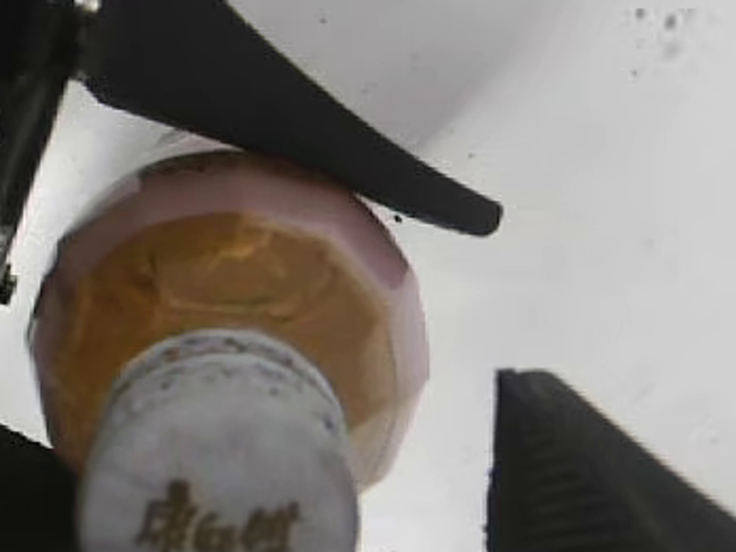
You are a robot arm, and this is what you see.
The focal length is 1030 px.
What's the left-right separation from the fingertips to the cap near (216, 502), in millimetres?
With respect to the gripper tips, the lateral displacement of the cap near (216, 502) is 3 millimeters to the left.

